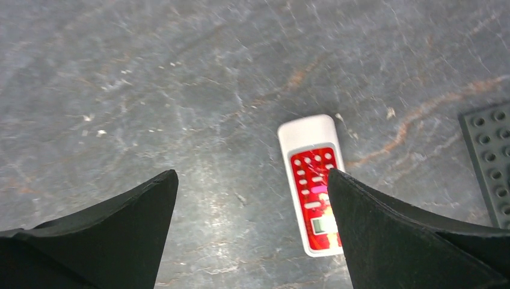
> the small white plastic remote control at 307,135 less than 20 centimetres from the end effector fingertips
Yes
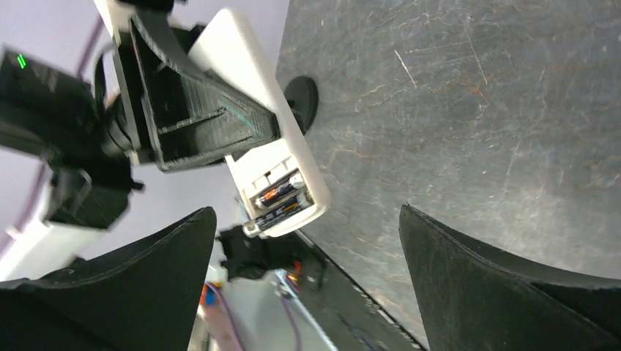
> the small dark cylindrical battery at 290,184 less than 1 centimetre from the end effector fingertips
No
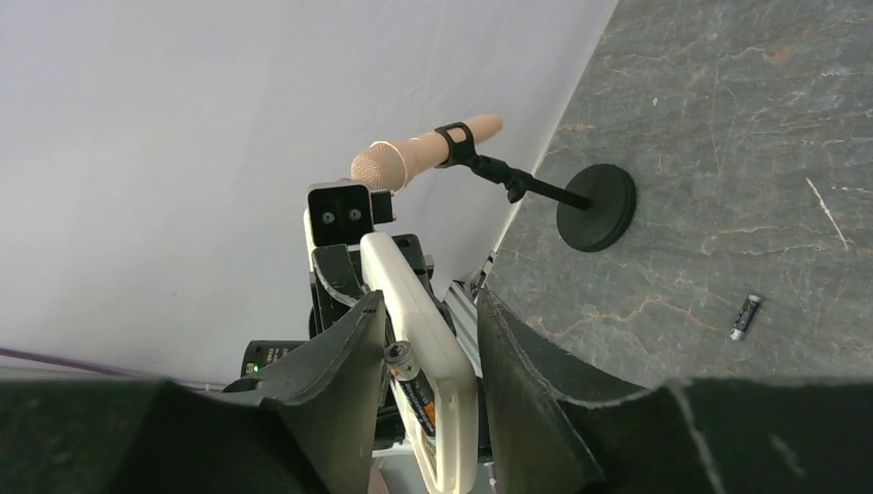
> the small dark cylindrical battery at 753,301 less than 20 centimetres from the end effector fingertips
No
